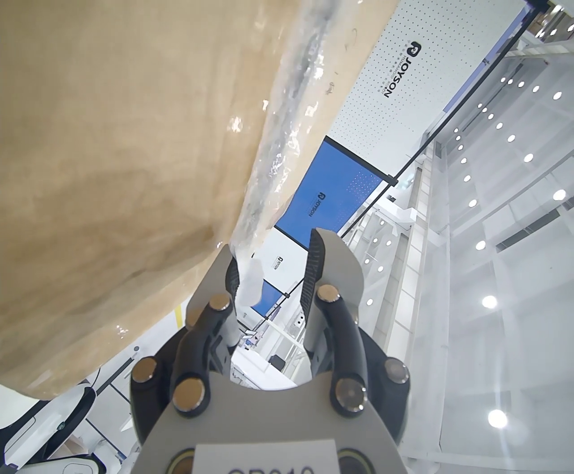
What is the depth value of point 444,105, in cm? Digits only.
155.2
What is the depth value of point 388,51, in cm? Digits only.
153.0
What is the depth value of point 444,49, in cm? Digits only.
135.0
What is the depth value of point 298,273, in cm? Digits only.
382.0
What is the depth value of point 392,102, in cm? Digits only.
172.2
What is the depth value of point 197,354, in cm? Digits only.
6.8
